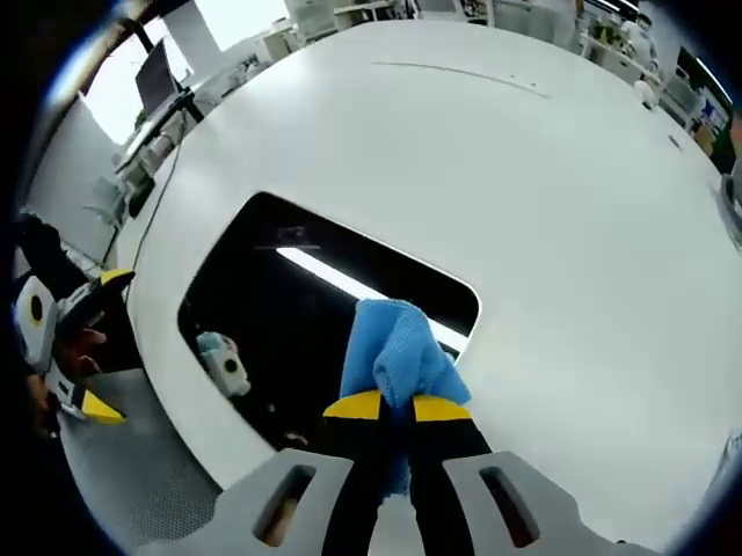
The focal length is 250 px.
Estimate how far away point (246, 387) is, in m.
0.145
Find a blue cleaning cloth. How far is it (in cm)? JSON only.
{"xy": [395, 356], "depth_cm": 10.3}
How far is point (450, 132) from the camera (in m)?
0.201
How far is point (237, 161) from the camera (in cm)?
25.1
